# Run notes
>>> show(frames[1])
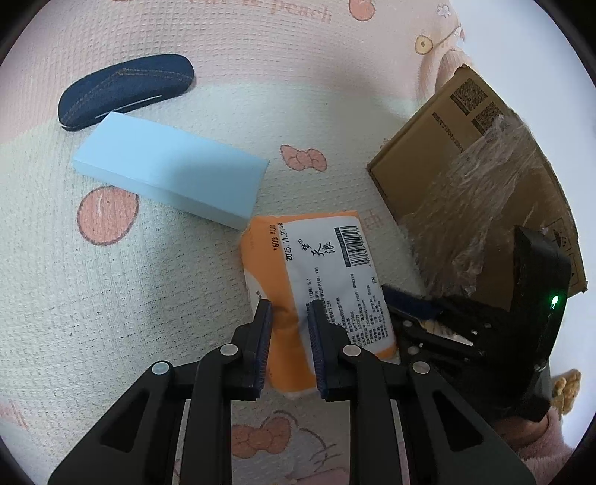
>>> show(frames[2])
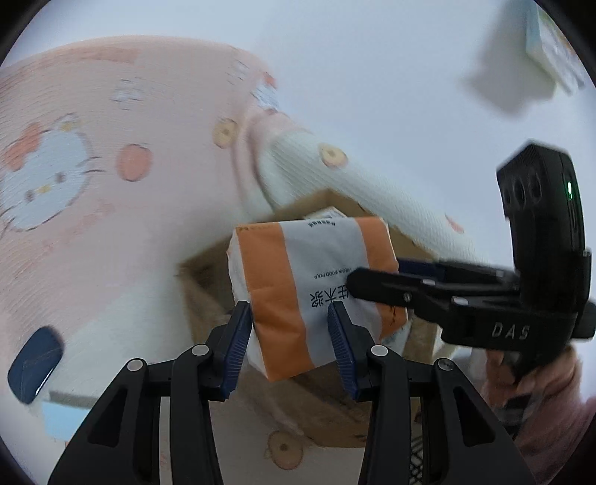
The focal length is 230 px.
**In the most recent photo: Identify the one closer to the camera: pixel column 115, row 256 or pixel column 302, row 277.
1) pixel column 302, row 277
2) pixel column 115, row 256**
1

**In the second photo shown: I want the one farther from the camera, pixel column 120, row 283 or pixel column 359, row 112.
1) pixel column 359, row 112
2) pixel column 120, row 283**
1

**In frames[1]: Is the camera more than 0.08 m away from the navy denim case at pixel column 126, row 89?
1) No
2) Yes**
2

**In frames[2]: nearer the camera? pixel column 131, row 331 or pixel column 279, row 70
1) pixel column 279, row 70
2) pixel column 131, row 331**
2

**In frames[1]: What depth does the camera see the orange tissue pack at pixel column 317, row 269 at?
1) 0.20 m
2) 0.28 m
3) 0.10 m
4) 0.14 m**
4

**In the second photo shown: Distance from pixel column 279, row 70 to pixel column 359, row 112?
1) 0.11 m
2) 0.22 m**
2

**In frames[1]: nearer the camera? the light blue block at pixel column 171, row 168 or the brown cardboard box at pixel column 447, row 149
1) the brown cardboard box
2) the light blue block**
2

